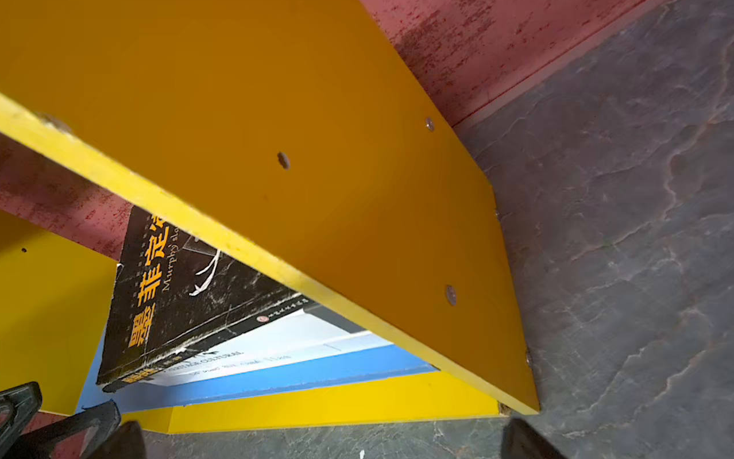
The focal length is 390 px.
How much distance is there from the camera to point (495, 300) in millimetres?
298

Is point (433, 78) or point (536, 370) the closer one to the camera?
point (536, 370)

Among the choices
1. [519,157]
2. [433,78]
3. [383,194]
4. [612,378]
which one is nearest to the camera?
[383,194]

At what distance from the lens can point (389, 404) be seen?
365mm

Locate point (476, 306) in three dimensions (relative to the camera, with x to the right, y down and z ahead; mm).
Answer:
(68, 46, 259)

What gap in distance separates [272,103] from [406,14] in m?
0.30

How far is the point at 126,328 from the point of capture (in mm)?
268

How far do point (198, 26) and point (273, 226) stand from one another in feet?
0.22

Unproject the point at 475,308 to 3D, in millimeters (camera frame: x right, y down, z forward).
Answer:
(66, 46, 255)

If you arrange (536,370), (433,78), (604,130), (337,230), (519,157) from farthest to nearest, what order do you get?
(433,78) > (519,157) > (604,130) > (536,370) > (337,230)

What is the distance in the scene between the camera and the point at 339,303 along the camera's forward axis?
5.69 inches

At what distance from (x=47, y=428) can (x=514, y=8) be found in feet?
1.72

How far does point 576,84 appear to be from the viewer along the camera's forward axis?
40.9 centimetres

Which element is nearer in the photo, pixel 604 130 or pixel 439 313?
pixel 439 313

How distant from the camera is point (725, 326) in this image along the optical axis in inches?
10.75

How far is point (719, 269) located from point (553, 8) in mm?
269

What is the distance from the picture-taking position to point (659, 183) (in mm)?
329

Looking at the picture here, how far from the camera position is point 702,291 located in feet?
0.94

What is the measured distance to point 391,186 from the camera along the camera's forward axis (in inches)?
8.21

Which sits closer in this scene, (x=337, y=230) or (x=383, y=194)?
(x=337, y=230)

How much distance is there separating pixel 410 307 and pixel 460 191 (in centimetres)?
15.0

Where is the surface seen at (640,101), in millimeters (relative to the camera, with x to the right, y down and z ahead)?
(230, -102, 365)

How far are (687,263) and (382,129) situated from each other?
0.23m
